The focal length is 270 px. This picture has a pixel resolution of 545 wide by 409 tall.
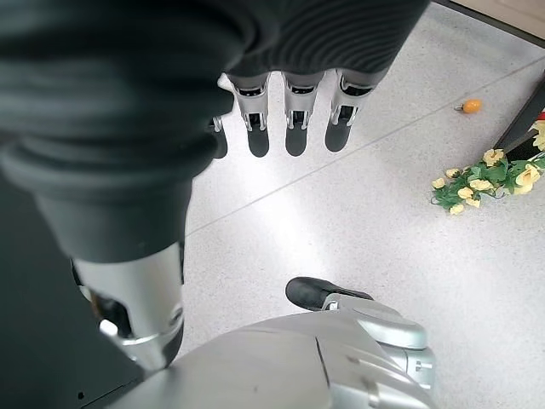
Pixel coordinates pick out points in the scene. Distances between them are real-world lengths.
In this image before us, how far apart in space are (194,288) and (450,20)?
91.7 centimetres

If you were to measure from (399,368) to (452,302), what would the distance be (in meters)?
0.516

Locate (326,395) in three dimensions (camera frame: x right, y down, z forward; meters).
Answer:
(0.025, 0.066, 0.099)

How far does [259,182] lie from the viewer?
0.694m

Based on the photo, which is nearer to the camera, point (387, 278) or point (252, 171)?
point (387, 278)

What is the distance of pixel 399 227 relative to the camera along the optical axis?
1.948 feet

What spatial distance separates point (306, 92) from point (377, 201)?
53.0cm

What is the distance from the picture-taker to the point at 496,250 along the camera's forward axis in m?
0.541

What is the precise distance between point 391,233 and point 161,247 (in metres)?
0.616

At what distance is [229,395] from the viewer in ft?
0.293

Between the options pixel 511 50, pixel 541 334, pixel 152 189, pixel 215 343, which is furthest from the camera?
pixel 511 50

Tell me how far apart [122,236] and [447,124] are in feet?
2.450

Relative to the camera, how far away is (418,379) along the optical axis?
0.291 m

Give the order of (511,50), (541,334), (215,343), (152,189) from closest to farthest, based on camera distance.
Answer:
(152,189) < (215,343) < (541,334) < (511,50)

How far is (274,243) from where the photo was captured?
0.653 meters

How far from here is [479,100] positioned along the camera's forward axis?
602mm

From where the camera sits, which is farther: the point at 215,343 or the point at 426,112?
the point at 426,112

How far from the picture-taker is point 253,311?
63.5 centimetres

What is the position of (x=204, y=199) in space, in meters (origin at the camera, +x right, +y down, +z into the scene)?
(-0.148, -0.048, 0.724)

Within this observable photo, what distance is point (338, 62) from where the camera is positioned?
0.086 meters

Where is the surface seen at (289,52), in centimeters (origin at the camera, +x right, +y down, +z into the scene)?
(0.8, -4.7, 7.6)

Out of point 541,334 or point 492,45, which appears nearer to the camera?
point 541,334

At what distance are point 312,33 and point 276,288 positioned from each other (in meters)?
0.603
